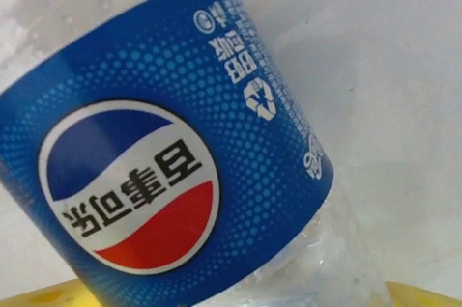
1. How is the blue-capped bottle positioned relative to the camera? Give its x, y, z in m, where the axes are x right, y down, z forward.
-0.021, -0.015, 0.059
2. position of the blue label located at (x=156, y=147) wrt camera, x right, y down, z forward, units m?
-0.012, -0.002, 0.062
